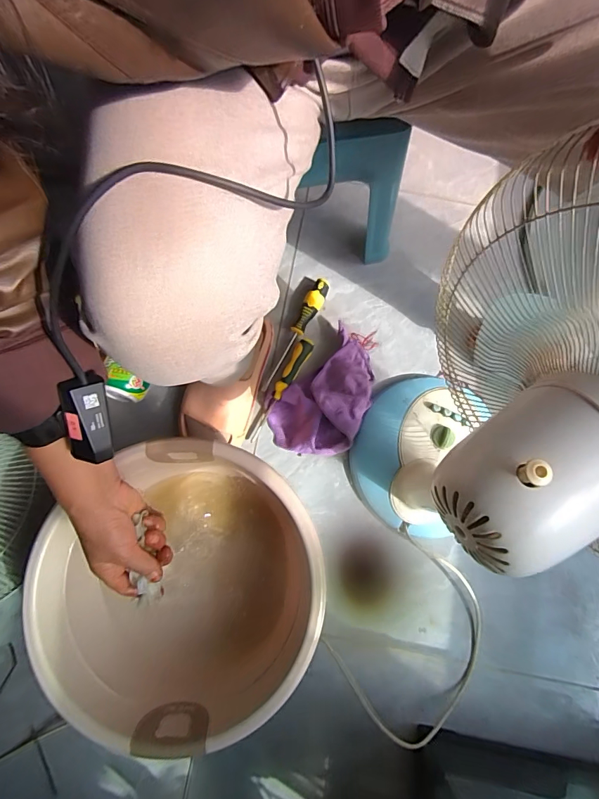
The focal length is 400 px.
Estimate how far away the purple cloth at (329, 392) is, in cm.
67.2
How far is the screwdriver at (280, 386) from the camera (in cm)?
68.7
